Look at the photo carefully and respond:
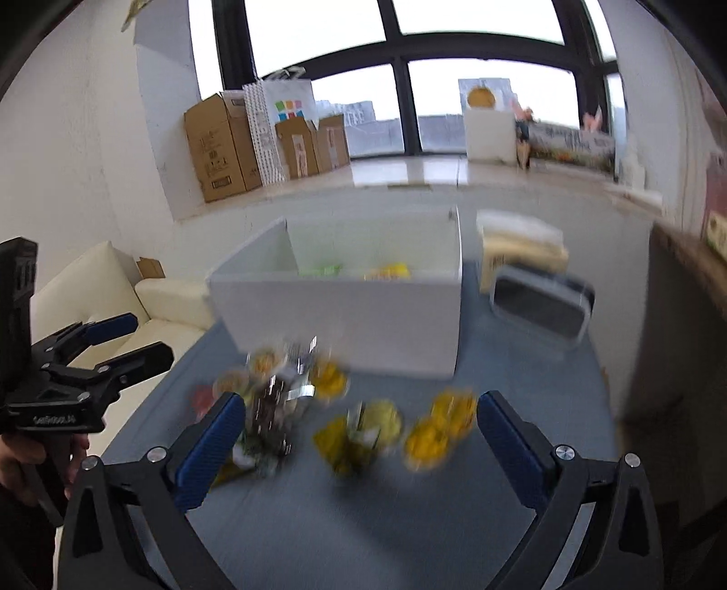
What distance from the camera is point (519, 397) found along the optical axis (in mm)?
238

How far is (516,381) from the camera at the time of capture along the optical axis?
255 mm

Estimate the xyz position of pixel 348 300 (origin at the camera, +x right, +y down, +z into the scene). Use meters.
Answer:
(-0.009, -0.012, 0.252)

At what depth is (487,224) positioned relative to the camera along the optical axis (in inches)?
13.11

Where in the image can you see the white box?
(346, 318)

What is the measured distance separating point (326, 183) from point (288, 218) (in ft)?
0.830

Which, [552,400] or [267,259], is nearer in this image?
[552,400]

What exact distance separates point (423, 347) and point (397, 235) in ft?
0.692

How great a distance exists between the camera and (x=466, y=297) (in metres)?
0.388

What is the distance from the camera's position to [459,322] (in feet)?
0.763

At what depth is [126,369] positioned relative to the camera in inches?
4.46

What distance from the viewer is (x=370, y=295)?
242mm

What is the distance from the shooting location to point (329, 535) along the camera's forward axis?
6.60 inches

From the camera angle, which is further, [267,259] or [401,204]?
[401,204]

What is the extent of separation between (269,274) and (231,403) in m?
0.358

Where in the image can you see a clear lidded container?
[541, 309]

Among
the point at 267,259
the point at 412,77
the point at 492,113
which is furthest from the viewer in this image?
the point at 412,77

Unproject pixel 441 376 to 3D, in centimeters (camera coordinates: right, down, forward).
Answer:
(8.8, 6.5, 28.0)

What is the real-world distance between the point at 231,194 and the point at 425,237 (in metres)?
0.774
